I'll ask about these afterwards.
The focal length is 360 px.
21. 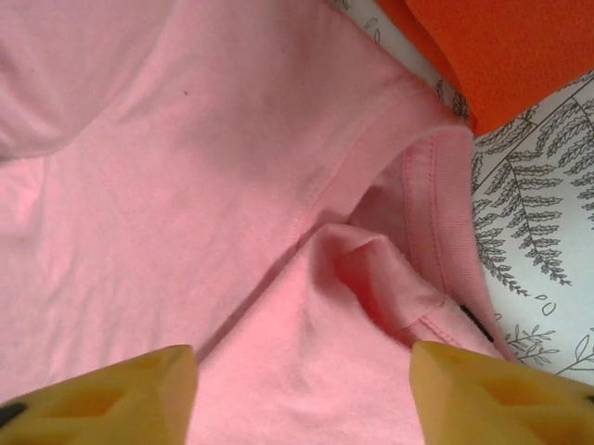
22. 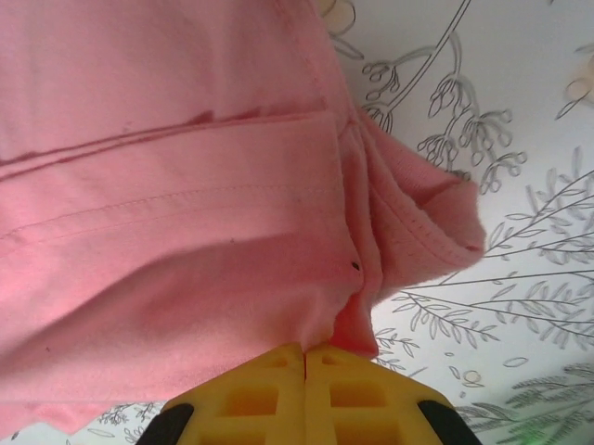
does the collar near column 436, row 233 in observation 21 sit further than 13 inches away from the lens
no
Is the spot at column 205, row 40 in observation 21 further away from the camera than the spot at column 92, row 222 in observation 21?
no
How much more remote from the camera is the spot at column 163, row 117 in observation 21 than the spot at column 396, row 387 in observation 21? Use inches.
1.6
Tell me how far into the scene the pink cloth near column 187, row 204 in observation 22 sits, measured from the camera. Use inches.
4.7
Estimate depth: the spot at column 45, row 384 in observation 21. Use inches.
10.5
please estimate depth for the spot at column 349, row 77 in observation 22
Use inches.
4.2
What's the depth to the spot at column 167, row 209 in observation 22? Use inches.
4.7
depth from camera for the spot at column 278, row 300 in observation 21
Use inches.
6.0
